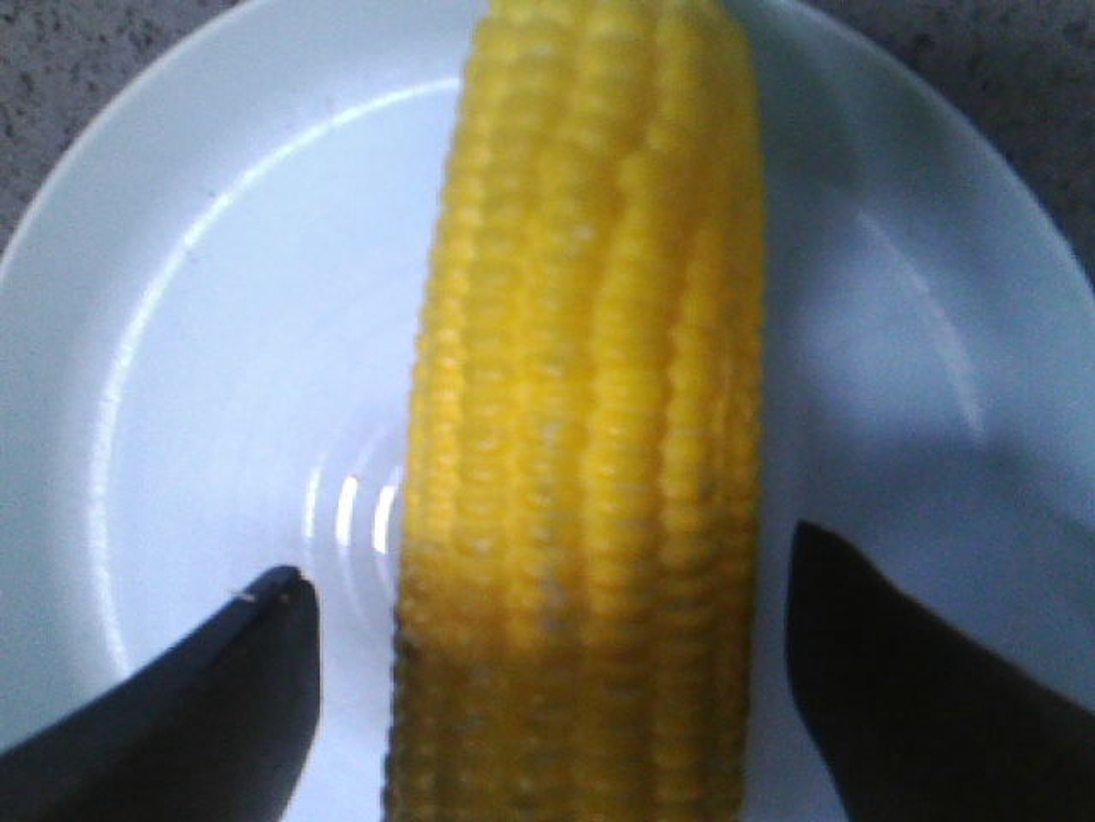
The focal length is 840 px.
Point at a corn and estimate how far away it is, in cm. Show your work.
Location: (575, 607)
Edges: (411, 403), (758, 421)
Span in pixels = √((758 − 411)² + (421 − 403)²) = 347 px
Actual span ≈ 4.3 cm
Depth = focal length × actual span ÷ span in pixels = 840 × 4.3 ÷ 347 = 10.4 cm
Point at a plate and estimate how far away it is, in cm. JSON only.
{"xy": [214, 266], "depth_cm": 15.0}
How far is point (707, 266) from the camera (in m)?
0.10
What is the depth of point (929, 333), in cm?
12.4
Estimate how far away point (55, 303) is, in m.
0.14
